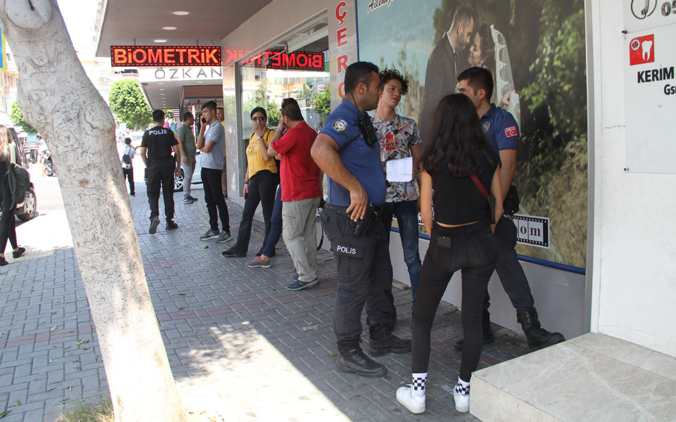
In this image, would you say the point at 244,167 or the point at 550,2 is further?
the point at 244,167

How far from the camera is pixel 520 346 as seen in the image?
4.06 metres

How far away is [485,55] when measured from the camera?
446cm

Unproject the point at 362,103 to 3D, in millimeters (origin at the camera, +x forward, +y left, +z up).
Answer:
(3654, -165, 739)

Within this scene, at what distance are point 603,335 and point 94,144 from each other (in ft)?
10.3

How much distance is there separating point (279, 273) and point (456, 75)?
3.15 metres

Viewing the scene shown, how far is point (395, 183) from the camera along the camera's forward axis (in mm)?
4367

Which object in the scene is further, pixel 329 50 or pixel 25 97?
pixel 329 50

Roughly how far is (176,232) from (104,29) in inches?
199

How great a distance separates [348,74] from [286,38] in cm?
559

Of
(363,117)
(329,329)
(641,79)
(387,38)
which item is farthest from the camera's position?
(387,38)

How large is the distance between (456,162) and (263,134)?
4.22m

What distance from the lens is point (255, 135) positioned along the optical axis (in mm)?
6914

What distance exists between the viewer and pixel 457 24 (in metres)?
4.78

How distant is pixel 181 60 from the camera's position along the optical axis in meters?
11.5

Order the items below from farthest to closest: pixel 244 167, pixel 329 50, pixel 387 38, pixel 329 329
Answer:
pixel 244 167
pixel 329 50
pixel 387 38
pixel 329 329

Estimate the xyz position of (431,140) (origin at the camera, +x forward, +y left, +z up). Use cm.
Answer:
(304, -53, 40)

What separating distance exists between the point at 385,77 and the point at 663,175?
223 centimetres

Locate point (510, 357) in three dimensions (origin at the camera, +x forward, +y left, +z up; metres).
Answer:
(3.88, -1.26, -1.07)

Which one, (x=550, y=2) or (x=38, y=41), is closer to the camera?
(x=38, y=41)

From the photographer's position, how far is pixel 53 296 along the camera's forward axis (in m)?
5.97

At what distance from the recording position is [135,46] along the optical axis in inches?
447

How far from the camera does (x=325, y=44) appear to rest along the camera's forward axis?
24.6ft
